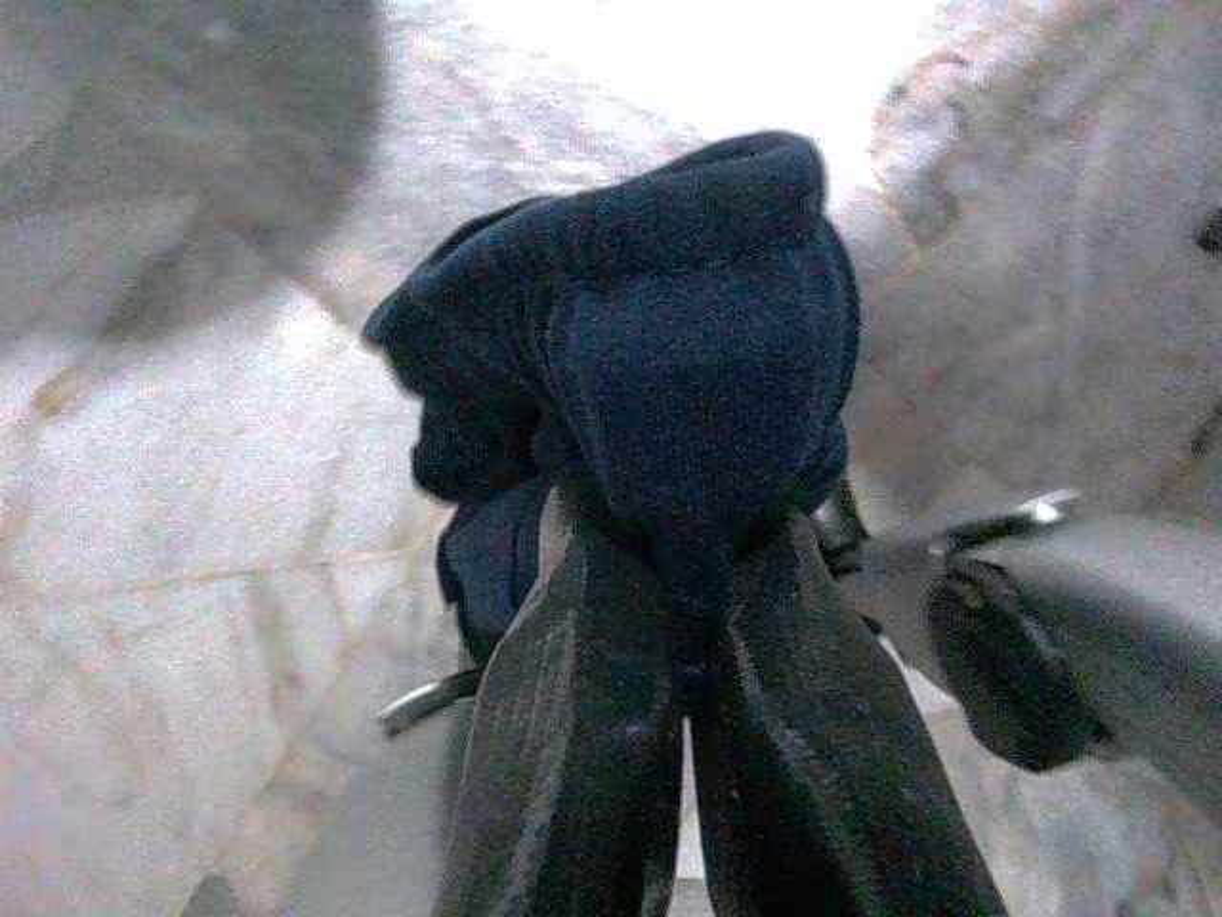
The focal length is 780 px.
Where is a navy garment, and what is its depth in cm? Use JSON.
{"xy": [652, 329], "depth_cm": 6.8}
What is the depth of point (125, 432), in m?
0.60
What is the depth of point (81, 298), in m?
0.57
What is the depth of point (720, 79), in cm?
57.5
